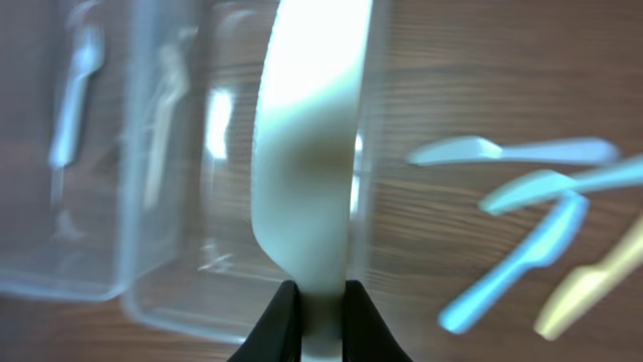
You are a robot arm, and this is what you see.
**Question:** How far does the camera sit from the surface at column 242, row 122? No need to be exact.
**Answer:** Around 14 inches

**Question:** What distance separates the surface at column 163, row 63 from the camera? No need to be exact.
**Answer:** Around 14 inches

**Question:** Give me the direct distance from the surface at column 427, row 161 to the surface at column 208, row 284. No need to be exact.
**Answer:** Around 10 inches

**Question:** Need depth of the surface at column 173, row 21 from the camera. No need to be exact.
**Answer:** Around 14 inches

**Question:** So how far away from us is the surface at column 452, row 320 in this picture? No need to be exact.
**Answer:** Around 12 inches

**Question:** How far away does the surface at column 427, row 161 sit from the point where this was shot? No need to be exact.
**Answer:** Around 12 inches

